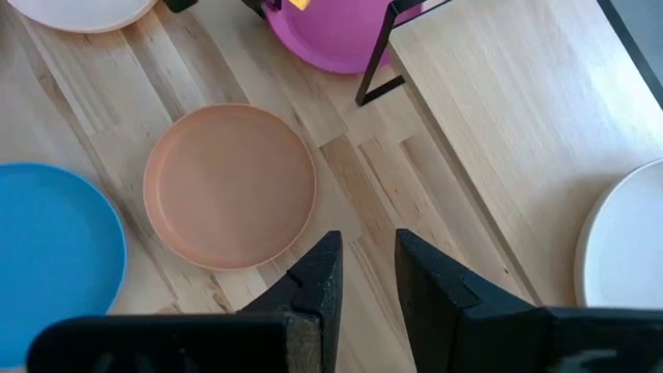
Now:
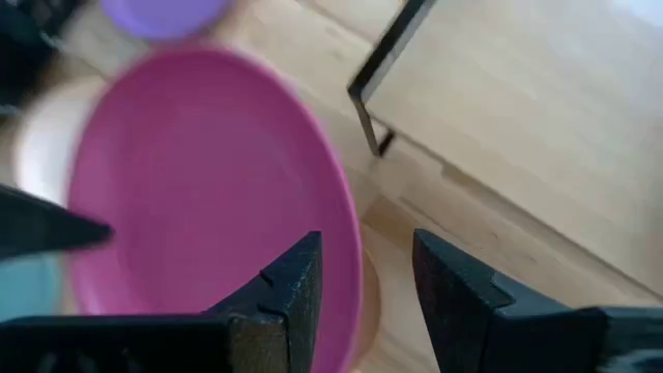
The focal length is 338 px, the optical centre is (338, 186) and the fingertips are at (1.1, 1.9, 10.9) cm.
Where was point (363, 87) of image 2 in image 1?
[400, 11]
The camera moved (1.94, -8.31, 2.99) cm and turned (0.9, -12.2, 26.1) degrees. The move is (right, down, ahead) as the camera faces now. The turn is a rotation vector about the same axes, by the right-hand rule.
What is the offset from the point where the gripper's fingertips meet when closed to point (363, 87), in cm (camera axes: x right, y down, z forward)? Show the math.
Match in image 1: (400, 11)
Lens distortion: small
With the camera's turn undone = (400, 11) rotated by (-0.9, 12.2, -26.1) degrees = (388, -15)
Disparity in y = -15 - 87 = -102 px
Pixels from centre = -15 - 186 = -201 px
Depth = (focal length * move down - pixels from centre * move ahead) / disparity = (338 * (-8.31) - (-201) * 2.99) / (-102) = (-2808.78 - (-600.99)) / (-102) = -2207.79 / (-102) = 21.6 cm
Right of the camera = (x - centre x) * depth / focal length = (363 - 338) * 21.6 / 338 = 1.6 cm
Down from the camera = (y - centre y) * depth / focal length = (87 - 186) * 21.6 / 338 = -6.3 cm
From the fingertips = (right, down, depth) - fingertips = (1.6, -6.3, 21.6) - (1.1, 1.9, 10.9) = (0.5, -8.2, 10.7) cm
Between the fingers? no
